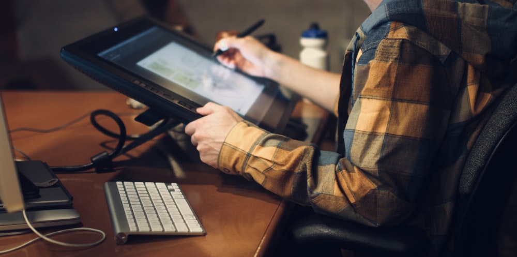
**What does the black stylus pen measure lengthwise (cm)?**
17 cm

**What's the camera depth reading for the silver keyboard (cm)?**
129 cm

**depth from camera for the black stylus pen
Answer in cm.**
190 cm

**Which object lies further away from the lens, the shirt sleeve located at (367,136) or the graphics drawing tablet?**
The graphics drawing tablet

